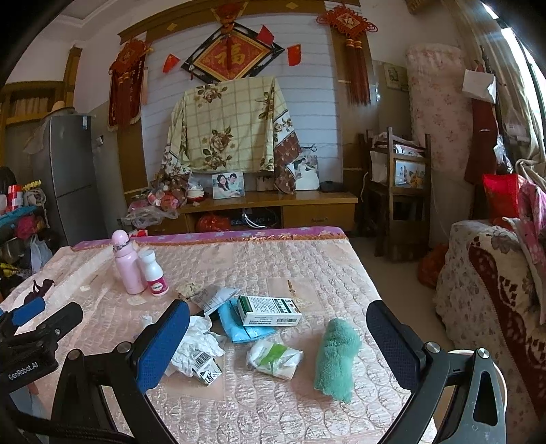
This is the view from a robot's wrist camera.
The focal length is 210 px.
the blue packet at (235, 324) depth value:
13 inches
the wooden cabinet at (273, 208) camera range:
61 inches
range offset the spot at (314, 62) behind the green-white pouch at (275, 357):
38 inches
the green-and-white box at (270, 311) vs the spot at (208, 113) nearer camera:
the green-and-white box at (270, 311)
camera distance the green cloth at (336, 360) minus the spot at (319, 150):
-52 inches
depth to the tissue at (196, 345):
10 inches
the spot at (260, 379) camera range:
10 inches
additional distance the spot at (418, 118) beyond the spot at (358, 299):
28 inches
